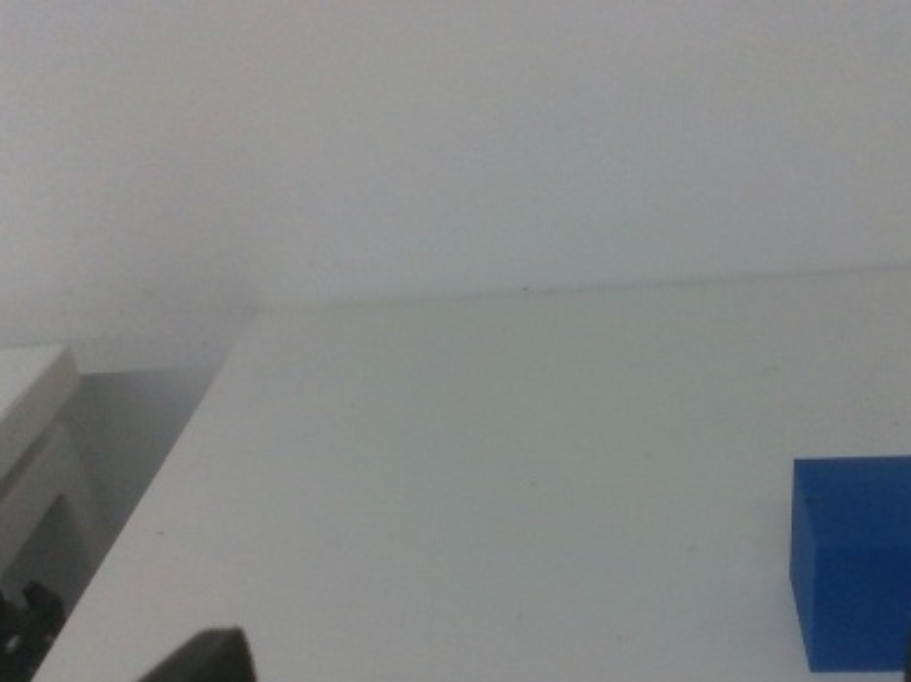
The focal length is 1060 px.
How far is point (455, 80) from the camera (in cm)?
57.5
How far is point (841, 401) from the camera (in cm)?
49.0
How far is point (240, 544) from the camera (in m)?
0.432
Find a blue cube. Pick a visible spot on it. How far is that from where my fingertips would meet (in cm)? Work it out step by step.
Where the fingertips would meet: at (601, 681), depth ≈ 11.9 cm
Blue cube: at (886, 558), depth ≈ 30.9 cm
Ahead = object depth − fingertip depth = 30.9 − 11.9 = 19.0 cm
Right of the fingertips ≈ 8.9 cm
Down from the fingertips ≈ 1.0 cm
Distance = √(ahead² + right² + down²) = √(19.0² + 8.9² + 1.0²) = 21.0 cm
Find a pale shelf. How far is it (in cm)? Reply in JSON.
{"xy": [5, 392], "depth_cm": 56.7}
